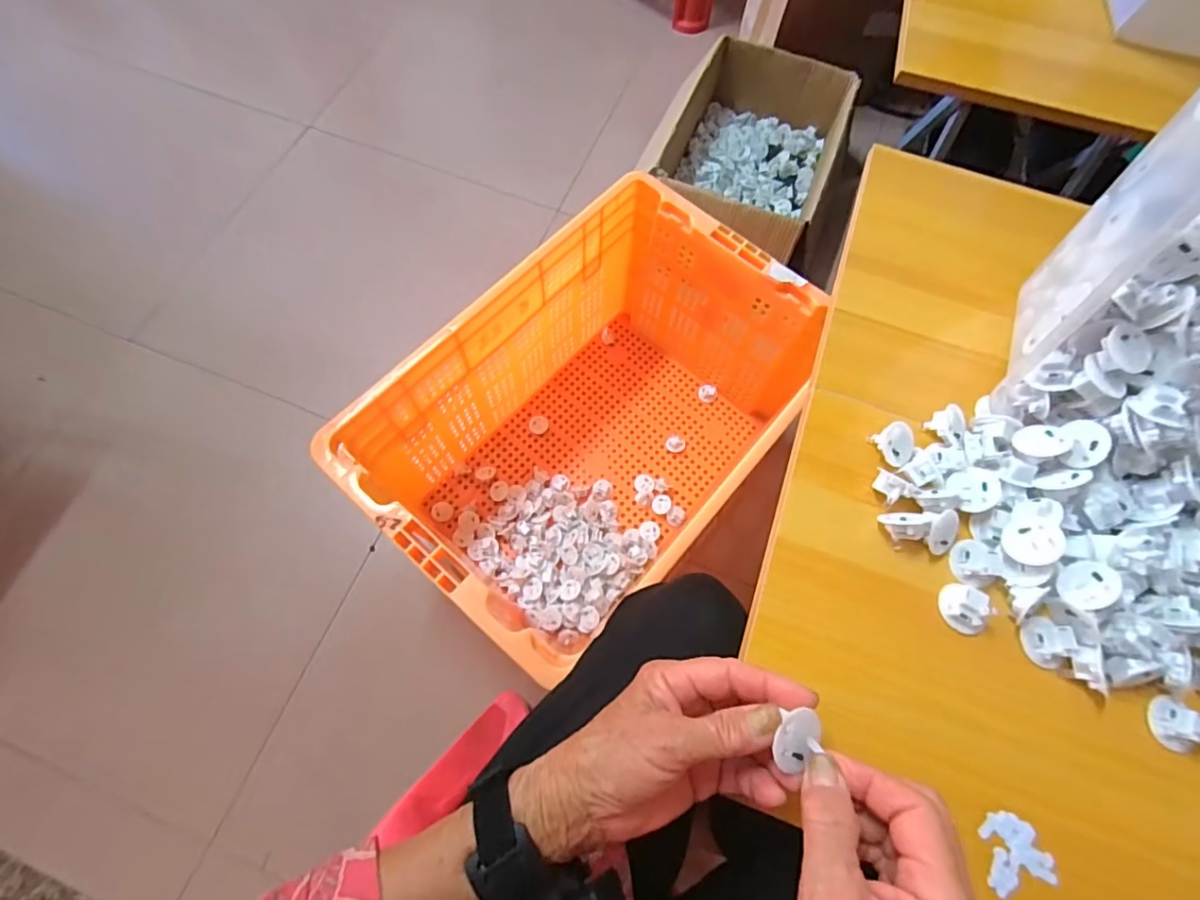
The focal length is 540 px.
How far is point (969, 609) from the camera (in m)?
0.36
